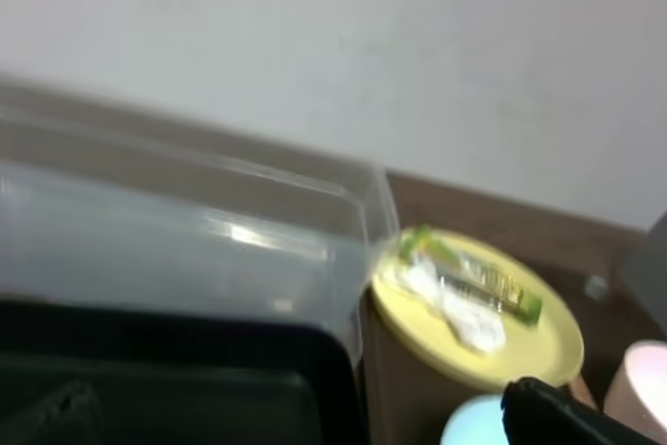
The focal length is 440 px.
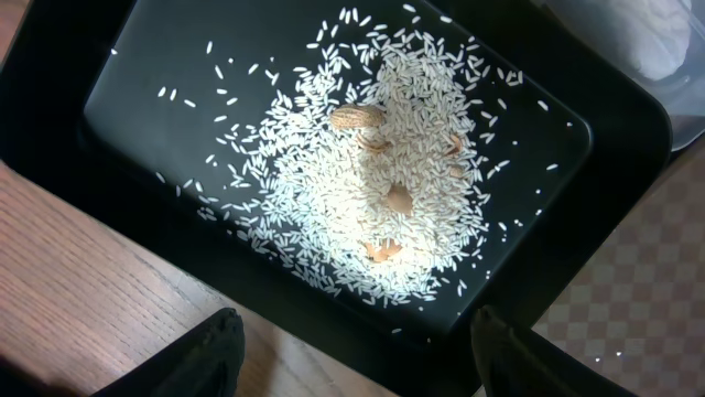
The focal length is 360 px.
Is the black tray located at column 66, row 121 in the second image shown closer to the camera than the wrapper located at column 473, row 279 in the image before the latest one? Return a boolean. true
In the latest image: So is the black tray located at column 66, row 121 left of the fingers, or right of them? left
